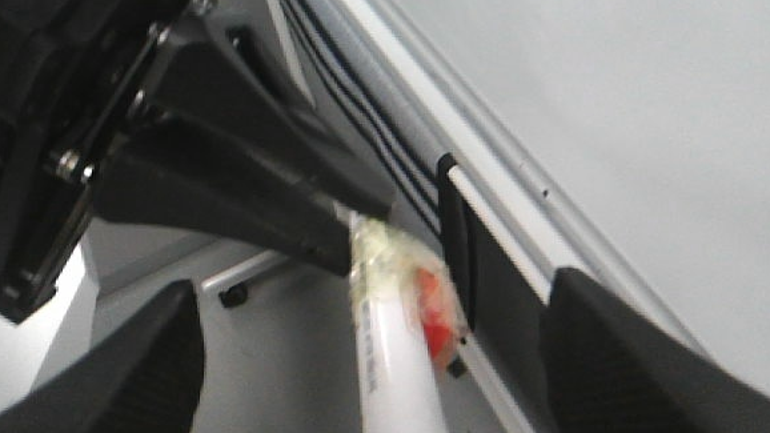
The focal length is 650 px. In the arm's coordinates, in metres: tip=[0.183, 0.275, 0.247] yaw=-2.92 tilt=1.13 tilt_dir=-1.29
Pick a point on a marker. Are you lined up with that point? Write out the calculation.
Marker: at (396, 372)
Going straight down, the gripper lands at: (384, 339)
Offset right in the picture ≈ 0.002 m
Offset up in the picture ≈ -0.008 m
Picture right, in the arm's axes = (cos(yaw), sin(yaw)) = (cos(-2.92), sin(-2.92)) = (-0.976, -0.220)
Picture up, in the arm's axes = (-sin(yaw), cos(yaw)) = (0.220, -0.976)
Move = offset right · picture right + offset up · picture up = 0.002 · (-0.976, -0.220) + (-0.008) · (0.220, -0.976) = (-0.004, 0.007) m
Target = tip + move = (0.183, 0.275) + (-0.004, 0.007) = (0.179, 0.282) m
Length of the move = √((-0.004)² + 0.007²) = 0.008 m
Lined up (within 0.02 m)? 0.008 < 0.02, so yes
